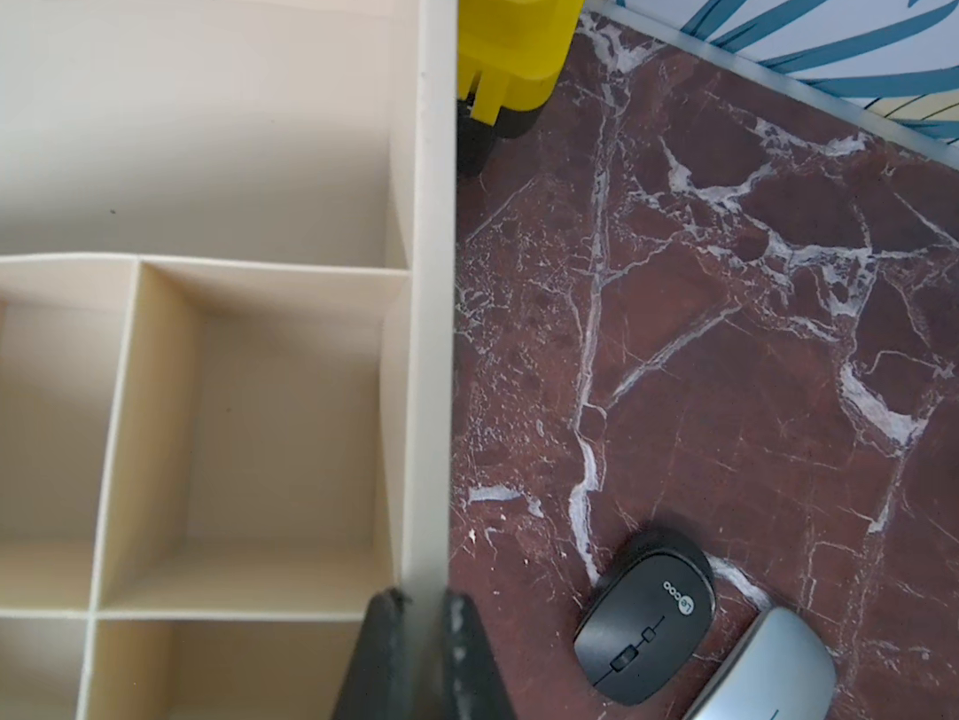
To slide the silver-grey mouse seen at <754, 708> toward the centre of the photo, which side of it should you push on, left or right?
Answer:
right
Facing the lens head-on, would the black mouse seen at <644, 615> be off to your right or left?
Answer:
left
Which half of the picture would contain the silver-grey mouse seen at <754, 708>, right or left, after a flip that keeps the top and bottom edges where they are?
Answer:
left
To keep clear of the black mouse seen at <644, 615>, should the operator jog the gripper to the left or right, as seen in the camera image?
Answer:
left
